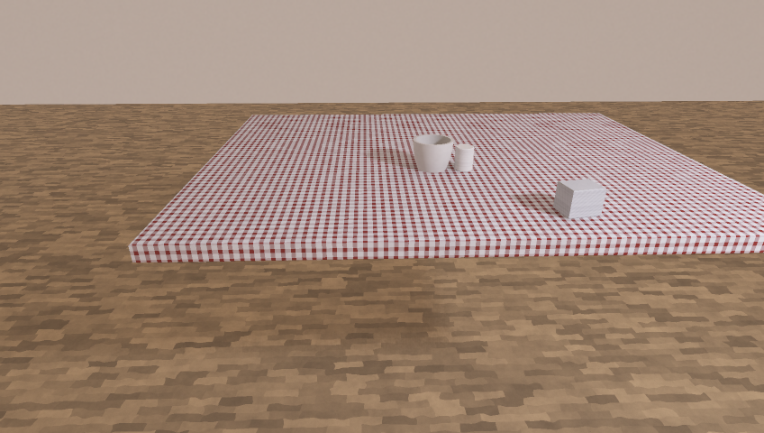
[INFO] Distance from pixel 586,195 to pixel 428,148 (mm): 288
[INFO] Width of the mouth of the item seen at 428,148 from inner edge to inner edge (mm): 67
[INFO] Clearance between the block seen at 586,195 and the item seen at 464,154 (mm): 198
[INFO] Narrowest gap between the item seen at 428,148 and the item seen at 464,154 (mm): 5
